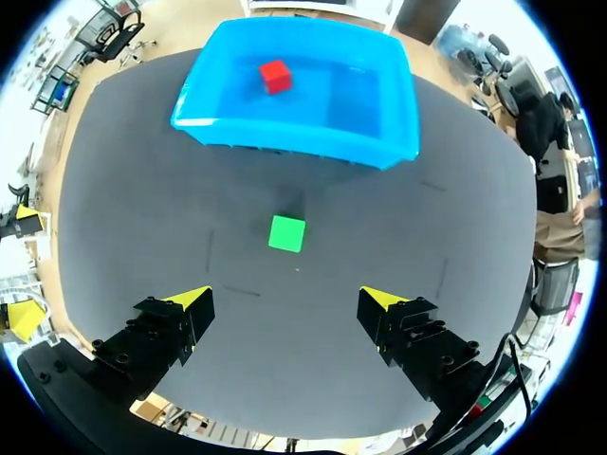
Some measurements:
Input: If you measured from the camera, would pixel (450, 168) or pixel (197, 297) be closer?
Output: Pixel (197, 297)
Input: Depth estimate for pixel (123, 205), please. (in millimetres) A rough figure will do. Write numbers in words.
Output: Two hundred eighteen millimetres
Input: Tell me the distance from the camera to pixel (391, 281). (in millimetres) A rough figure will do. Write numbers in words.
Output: Two hundred nine millimetres
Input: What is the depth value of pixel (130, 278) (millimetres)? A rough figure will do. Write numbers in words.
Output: Two hundred fifteen millimetres
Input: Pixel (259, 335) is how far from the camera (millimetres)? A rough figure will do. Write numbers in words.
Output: Two hundred fourteen millimetres
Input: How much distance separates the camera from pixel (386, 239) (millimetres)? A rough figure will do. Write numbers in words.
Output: Two hundred nine millimetres
